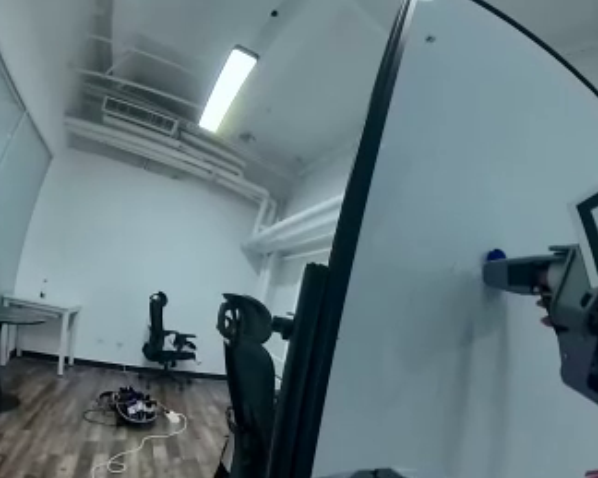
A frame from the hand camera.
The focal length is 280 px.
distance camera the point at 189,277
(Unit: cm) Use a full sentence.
The depth of the point at 189,277 is 386.5 cm.
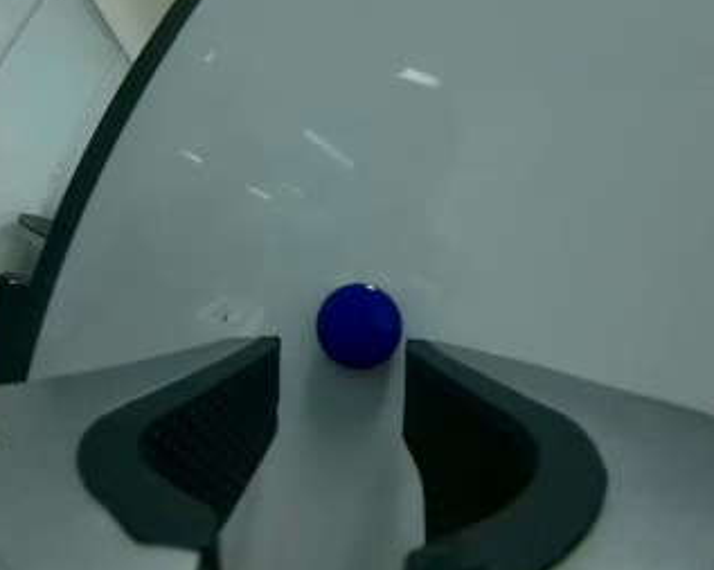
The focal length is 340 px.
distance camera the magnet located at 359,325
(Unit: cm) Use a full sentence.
The depth of the magnet located at 359,325 is 12.2 cm.
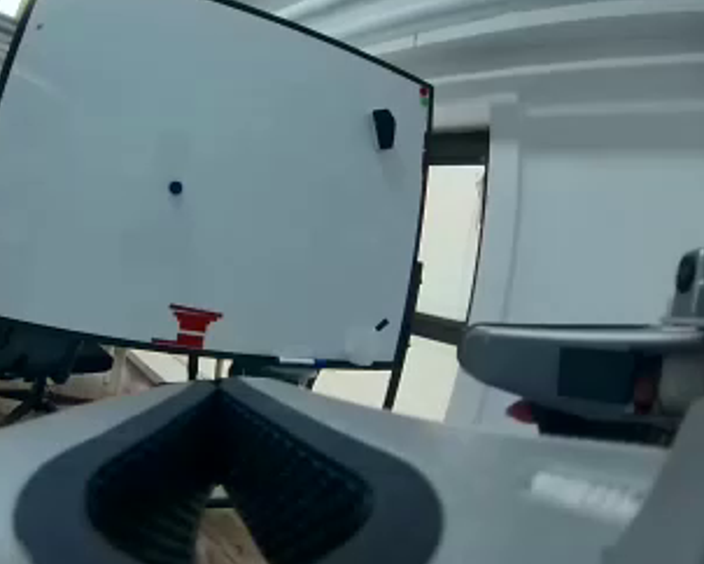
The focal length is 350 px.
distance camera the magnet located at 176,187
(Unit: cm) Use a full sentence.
The depth of the magnet located at 176,187 is 70.4 cm.
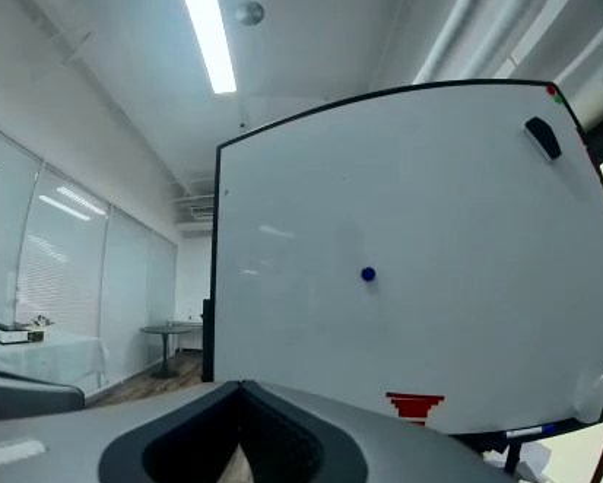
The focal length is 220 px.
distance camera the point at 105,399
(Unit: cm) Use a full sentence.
The depth of the point at 105,399 is 139.5 cm.
